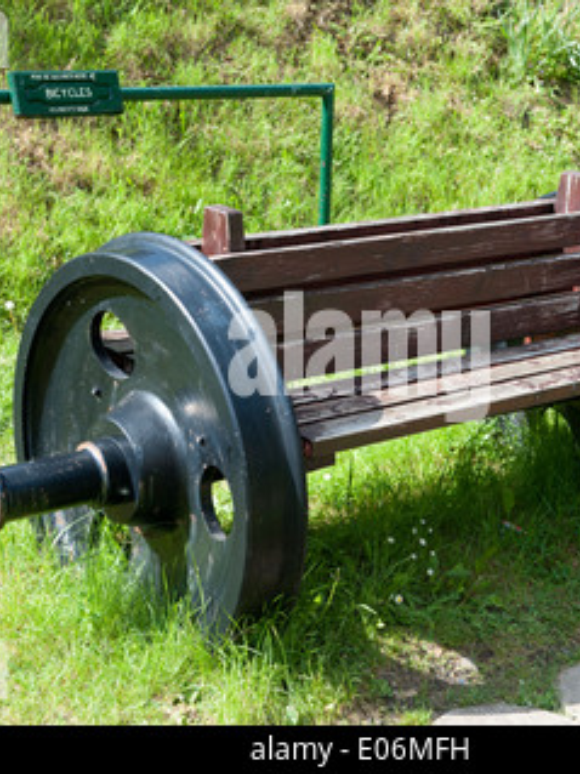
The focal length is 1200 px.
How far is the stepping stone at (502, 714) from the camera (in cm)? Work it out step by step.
Opposite edges: (433, 720), (573, 720)
Real size ≈ 36.3 cm
Size in the image = 573 - 433 = 140 px
Depth = focal length × real size / size in the image = 1200 × 36.3 / 140 = 311.1 cm
